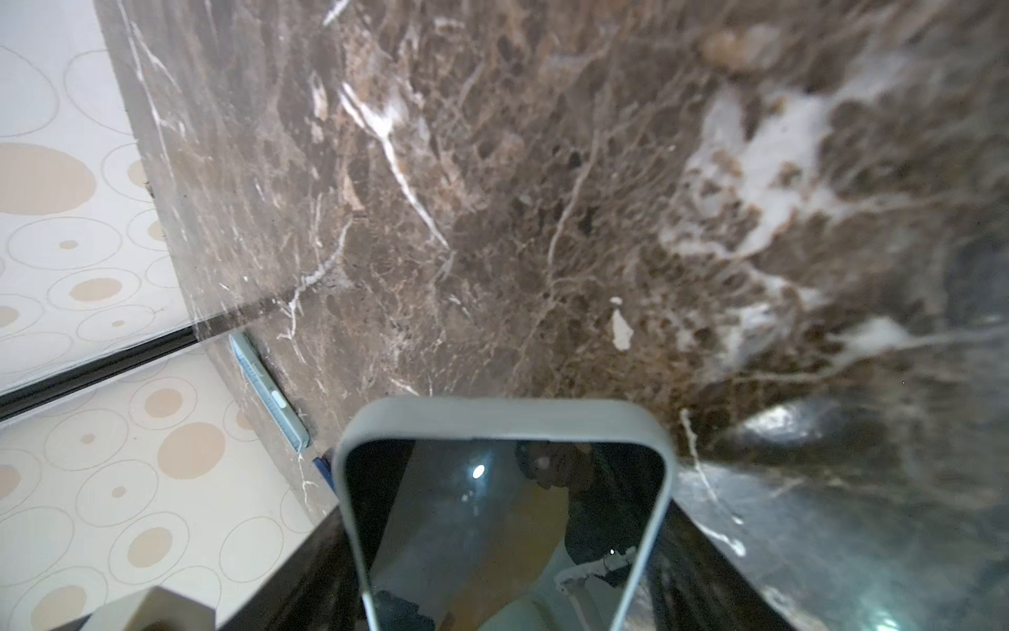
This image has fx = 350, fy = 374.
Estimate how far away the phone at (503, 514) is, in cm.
7.9
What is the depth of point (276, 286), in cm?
27.3
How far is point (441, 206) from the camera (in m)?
0.124
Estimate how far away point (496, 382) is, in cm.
14.2
